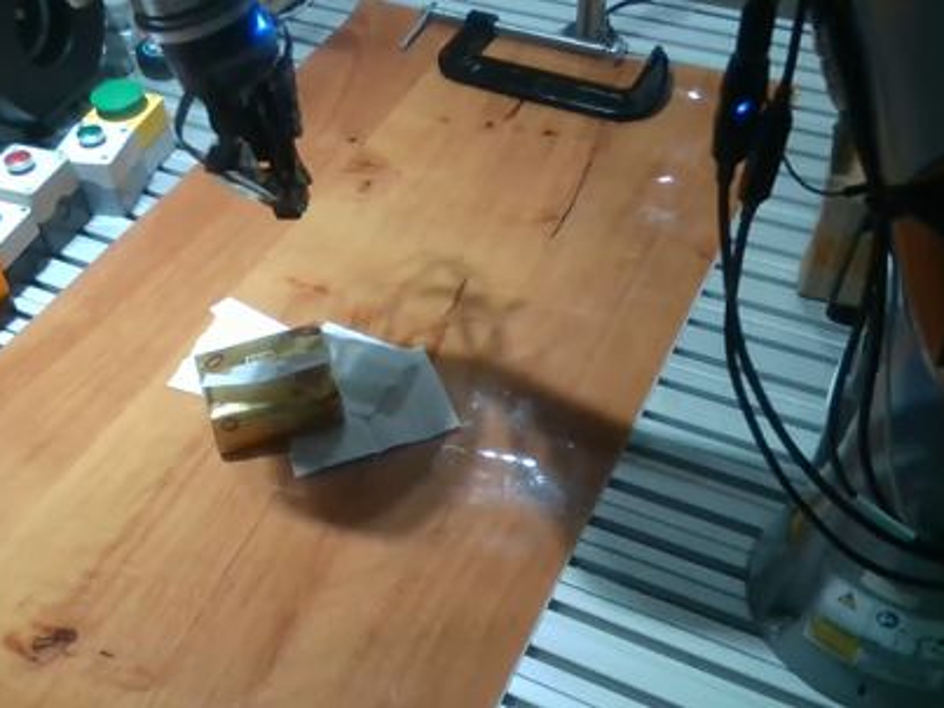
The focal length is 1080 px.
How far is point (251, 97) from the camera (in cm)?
76.4
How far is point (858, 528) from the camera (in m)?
0.69
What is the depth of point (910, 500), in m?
0.67
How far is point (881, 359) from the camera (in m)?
0.70
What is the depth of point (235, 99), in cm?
74.4
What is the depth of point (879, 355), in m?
0.70
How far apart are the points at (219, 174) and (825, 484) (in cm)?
46.6
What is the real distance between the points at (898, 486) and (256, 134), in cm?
49.3
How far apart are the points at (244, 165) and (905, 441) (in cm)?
47.4
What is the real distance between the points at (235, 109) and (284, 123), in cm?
6.1
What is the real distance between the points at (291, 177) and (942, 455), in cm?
50.2
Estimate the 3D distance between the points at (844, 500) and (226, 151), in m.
0.48
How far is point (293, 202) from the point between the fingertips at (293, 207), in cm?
2.2
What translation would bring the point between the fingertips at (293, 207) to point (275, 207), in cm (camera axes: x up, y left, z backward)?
-0.5, 1.2, 2.3
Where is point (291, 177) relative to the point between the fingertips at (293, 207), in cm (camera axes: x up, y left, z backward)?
2.0, 0.0, 1.7
